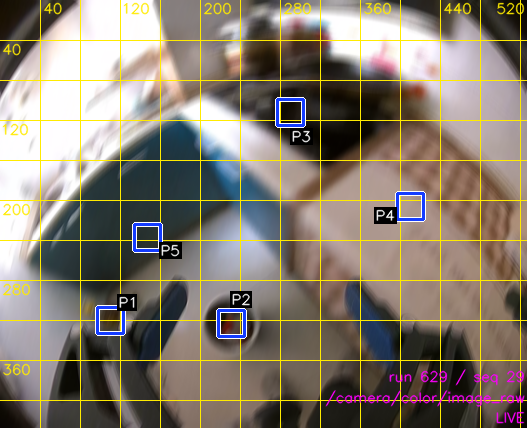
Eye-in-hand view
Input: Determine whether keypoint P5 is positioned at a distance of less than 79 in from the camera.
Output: yep
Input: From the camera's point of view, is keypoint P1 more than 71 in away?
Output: nope
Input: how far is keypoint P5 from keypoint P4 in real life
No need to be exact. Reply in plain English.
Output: It's about 47 in.
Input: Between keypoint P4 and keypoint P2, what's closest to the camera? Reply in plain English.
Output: Keypoint P4, by the look of it.
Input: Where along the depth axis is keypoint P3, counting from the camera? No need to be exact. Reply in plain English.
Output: It's 20 in away.
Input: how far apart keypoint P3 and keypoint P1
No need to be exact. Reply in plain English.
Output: roughly 55 in
